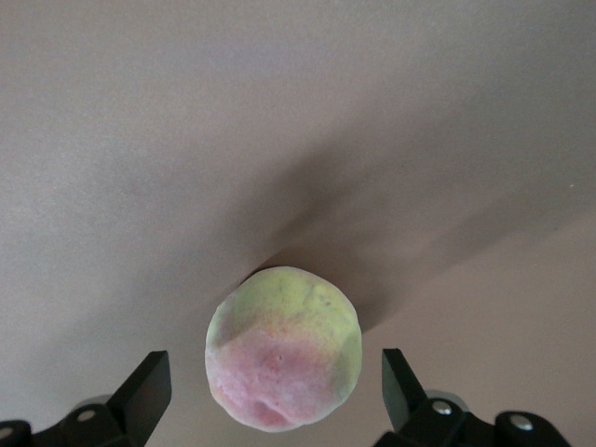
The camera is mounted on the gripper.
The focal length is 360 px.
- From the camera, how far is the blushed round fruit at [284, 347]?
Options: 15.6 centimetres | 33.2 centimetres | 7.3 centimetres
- 15.6 centimetres
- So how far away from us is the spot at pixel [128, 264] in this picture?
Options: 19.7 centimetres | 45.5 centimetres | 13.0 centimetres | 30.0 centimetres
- 19.7 centimetres
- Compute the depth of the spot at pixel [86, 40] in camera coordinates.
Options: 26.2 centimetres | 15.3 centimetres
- 15.3 centimetres
